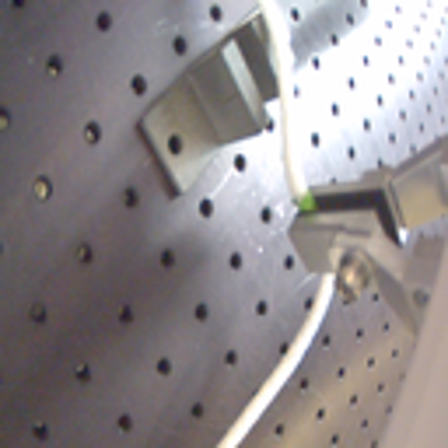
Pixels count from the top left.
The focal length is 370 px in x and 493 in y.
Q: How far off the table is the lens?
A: 140 mm
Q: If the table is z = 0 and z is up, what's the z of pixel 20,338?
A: 0 mm
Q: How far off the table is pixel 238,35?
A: 16 mm
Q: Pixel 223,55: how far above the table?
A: 28 mm
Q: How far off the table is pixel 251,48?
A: 20 mm
